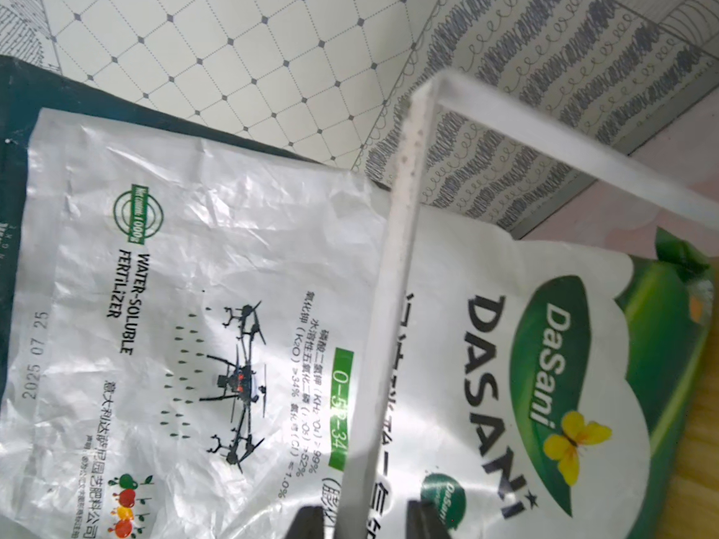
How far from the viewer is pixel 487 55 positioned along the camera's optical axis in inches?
17.37

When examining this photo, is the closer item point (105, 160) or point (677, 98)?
point (105, 160)

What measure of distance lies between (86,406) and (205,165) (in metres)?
0.103

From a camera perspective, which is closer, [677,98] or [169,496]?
[169,496]

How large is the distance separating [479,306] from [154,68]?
19.38 inches

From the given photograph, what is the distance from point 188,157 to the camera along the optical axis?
16.4 centimetres

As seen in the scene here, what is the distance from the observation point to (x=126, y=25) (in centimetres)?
43.5

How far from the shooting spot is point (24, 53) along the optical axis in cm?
46.9

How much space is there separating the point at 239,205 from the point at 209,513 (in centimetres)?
12.0

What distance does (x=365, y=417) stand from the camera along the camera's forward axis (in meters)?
0.078

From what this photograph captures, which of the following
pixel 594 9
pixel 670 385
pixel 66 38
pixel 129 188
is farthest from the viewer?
pixel 66 38

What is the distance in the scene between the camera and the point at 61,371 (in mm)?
166

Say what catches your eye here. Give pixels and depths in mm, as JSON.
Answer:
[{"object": "fertilizer bag", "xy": [192, 342], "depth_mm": 165}]

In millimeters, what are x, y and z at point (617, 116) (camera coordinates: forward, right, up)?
(491, 301, 165)

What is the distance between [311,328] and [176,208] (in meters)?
0.070

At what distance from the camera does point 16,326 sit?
0.167 m

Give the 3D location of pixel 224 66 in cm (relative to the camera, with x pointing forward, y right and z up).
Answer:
(46.9, -14.9, 20.8)

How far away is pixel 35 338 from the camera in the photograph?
0.167 metres
